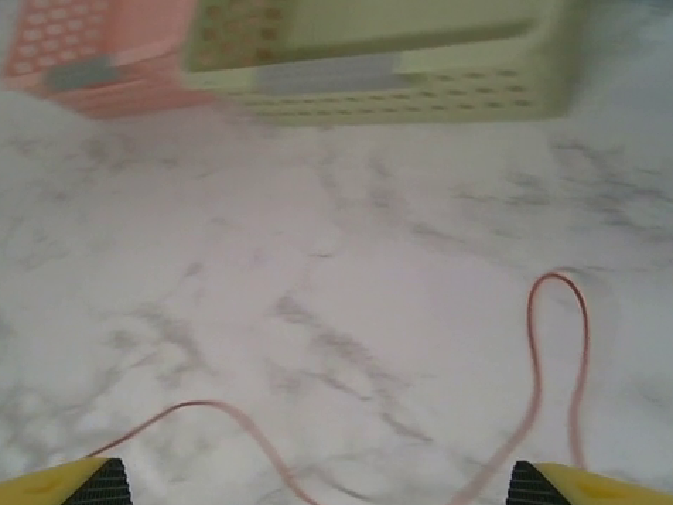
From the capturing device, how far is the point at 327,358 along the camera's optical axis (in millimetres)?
319

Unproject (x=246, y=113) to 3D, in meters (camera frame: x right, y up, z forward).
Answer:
(-0.065, 0.100, 0.404)

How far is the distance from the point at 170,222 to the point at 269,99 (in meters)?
0.137

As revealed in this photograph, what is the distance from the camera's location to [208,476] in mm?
338

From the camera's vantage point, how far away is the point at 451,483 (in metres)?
0.268

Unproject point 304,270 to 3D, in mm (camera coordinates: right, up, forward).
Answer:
(-20, -11, 343)

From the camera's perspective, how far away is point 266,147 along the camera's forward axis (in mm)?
386

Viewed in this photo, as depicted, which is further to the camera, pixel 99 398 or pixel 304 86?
pixel 99 398

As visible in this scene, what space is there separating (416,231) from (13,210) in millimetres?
419

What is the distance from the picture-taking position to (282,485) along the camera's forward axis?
0.312 meters

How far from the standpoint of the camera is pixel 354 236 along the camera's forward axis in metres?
0.332

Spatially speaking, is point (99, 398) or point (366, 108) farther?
point (99, 398)

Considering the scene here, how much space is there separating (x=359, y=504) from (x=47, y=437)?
27.3 cm

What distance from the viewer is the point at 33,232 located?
0.503m

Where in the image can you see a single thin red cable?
(284, 473)

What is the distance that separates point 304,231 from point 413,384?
0.118 m

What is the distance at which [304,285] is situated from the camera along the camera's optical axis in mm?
340
